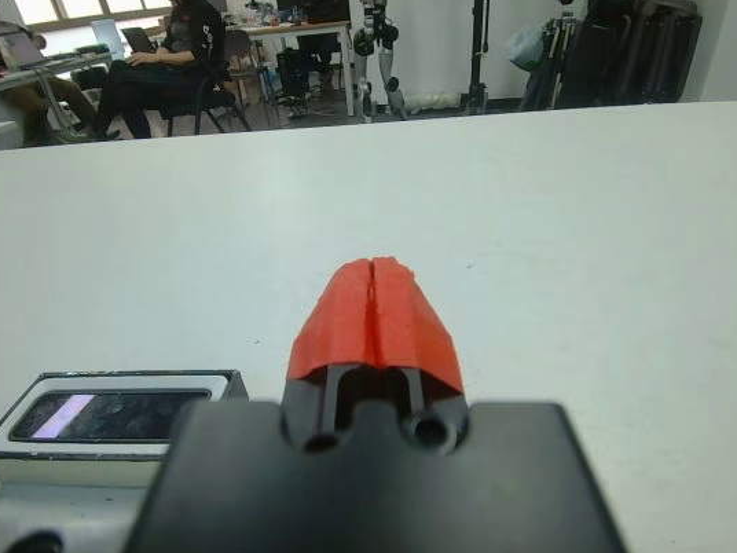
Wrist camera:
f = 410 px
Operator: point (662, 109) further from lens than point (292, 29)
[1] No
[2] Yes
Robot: 1
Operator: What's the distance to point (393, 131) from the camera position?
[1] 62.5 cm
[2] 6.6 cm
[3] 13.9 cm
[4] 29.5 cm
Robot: 1
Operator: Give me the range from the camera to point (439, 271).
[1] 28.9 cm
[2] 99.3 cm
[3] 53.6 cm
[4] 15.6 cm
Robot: 1
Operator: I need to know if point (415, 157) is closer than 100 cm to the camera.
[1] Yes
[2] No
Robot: 1
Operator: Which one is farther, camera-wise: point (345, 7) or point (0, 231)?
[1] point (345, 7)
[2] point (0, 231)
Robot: 1
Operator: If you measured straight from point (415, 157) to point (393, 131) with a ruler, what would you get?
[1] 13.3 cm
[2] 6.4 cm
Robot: 1
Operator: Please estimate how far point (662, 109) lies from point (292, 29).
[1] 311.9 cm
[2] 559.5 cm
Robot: 1
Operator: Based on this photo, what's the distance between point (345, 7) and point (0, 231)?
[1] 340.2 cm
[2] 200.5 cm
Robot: 1
